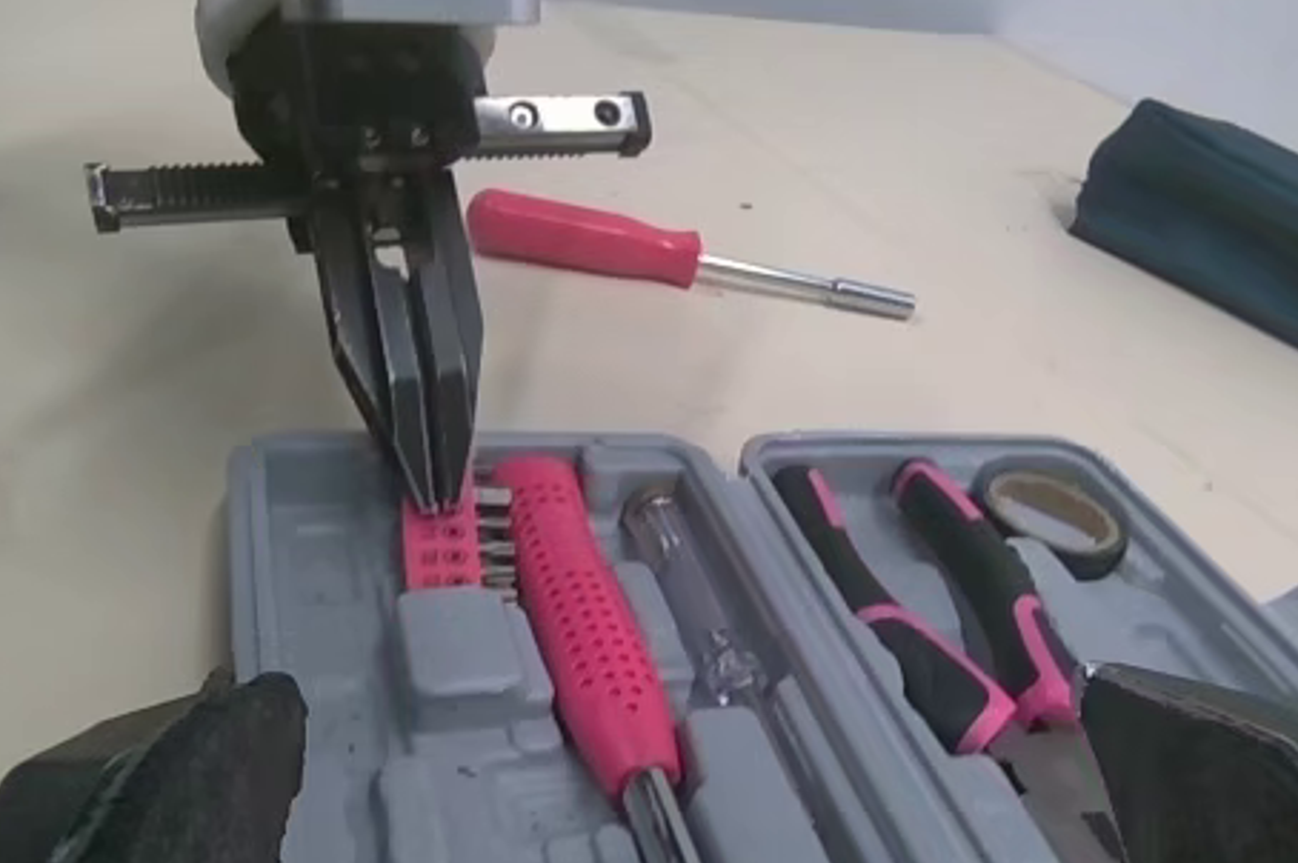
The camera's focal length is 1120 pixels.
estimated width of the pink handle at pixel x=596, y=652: 20 mm
